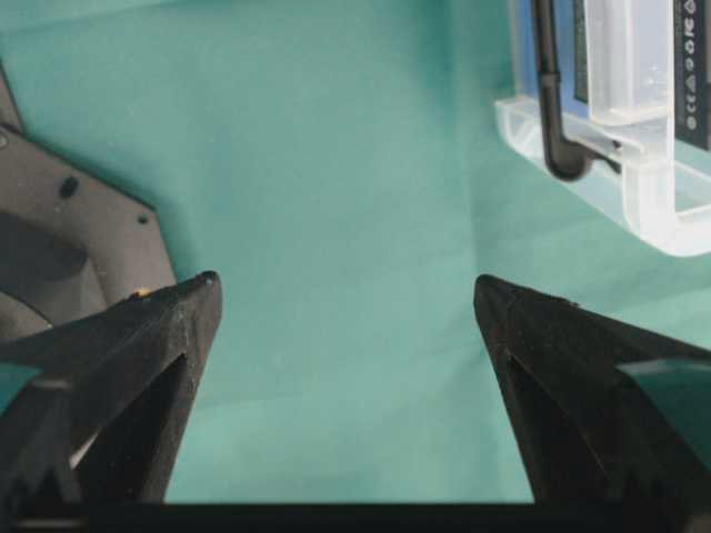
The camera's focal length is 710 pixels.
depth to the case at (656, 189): 277 millimeters.
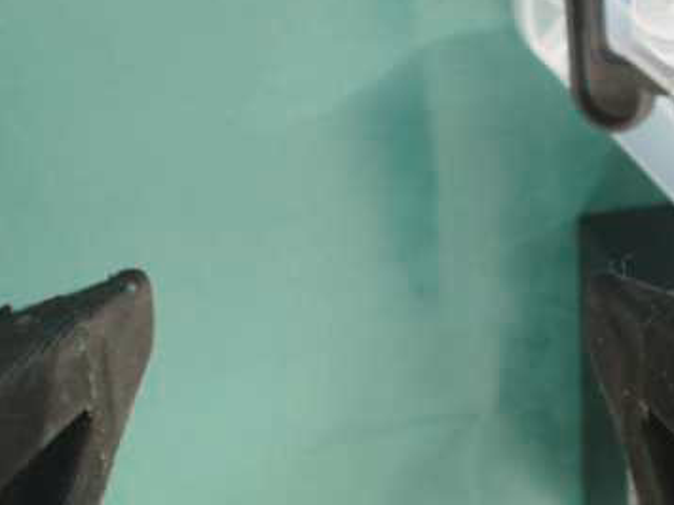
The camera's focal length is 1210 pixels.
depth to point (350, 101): 397 millimeters.
